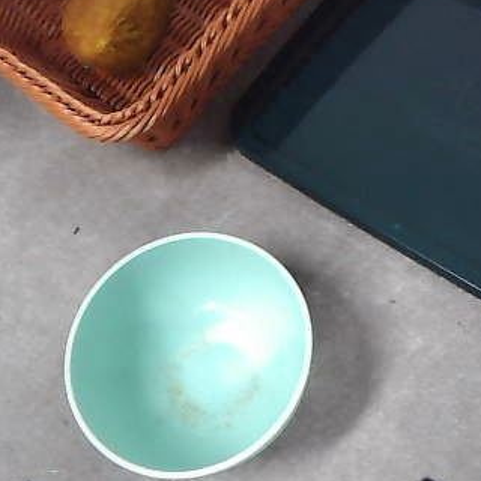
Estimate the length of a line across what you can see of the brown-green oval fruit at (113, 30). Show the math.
Physical size ≈ 6.4 cm
Edge pixels: (62, 30), (164, 30)
Size in the image = 164 − 62 = 102 px
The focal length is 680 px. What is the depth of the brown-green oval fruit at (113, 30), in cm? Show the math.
Depth = focal length × physical size ÷ size in the image = 680 × 6.4 ÷ 102 = 42.7 cm
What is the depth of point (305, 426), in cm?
34.3
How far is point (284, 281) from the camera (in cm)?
31.6
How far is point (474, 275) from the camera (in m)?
0.339
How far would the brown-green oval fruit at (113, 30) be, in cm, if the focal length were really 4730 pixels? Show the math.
Depth = focal length × physical size ÷ size in the image = 4730 × 6.4 ÷ 102 = 296.8 cm
